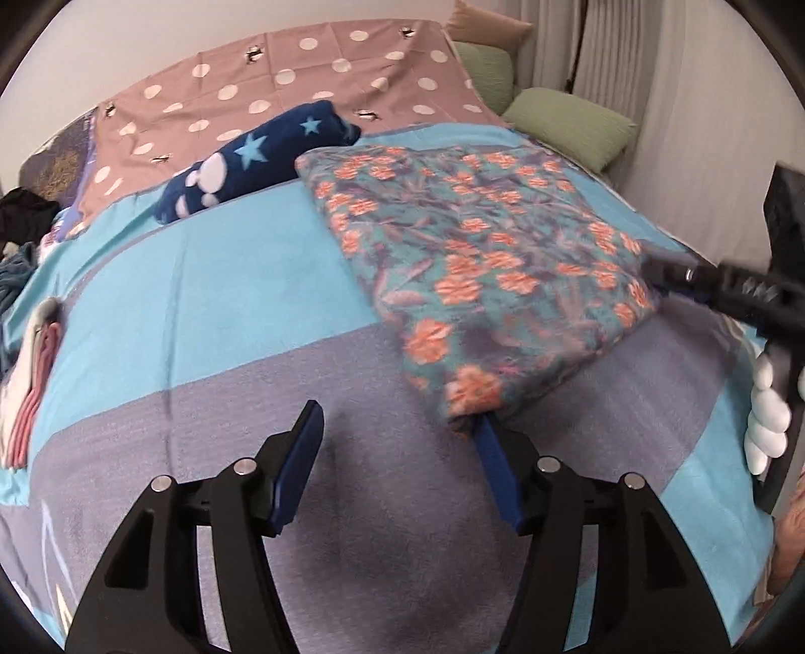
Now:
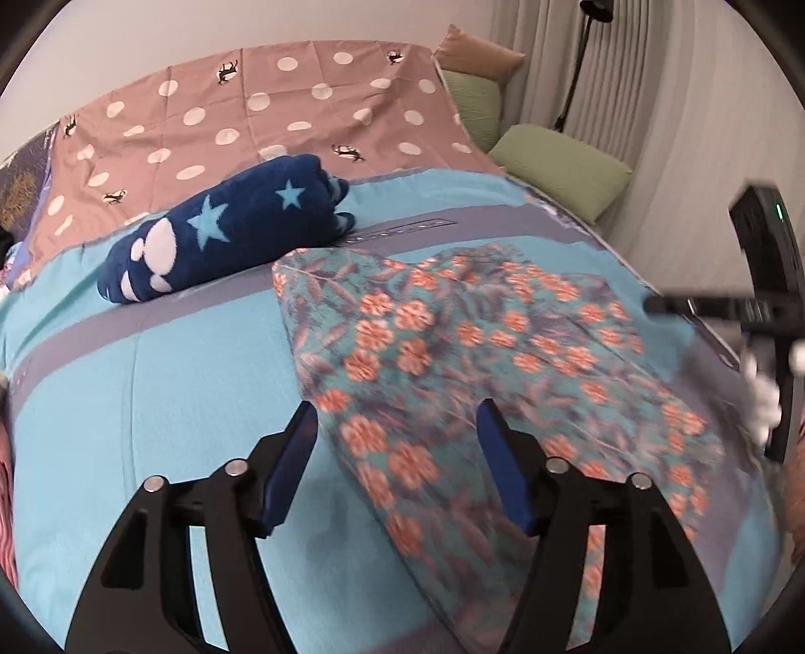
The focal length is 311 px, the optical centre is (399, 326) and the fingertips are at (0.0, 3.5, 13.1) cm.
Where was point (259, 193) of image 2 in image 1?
[289, 127]
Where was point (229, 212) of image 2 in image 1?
[267, 140]
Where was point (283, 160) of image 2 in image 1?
[305, 106]
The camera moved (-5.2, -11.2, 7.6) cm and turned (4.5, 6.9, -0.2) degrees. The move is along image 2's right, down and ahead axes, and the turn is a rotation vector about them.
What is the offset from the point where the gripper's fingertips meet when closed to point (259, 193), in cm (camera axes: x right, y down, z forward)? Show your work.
In image 1: (289, 127)
Lens distortion: too large to triangulate
Depth by eye ≈ 25.0 cm
Right of the camera ≈ -13.1 cm
Down from the camera ≈ -12.4 cm
Offset = (right, down, depth) − fingertips = (-13.1, -12.4, 25.0) − (0.0, 3.5, 13.1) = (-13.1, -15.9, 11.9) cm
Is that point where the fingertips would close? no
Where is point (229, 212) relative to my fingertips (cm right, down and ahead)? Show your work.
In image 1: (267, 140)
Lens distortion: too large to triangulate
Depth by eye ≈ 25.3 cm
Right of the camera ≈ -16.5 cm
Down from the camera ≈ -11.1 cm
Offset = (right, down, depth) − fingertips = (-16.5, -11.1, 25.3) − (0.0, 3.5, 13.1) = (-16.5, -14.6, 12.2) cm
Is that point where the fingertips would close? no
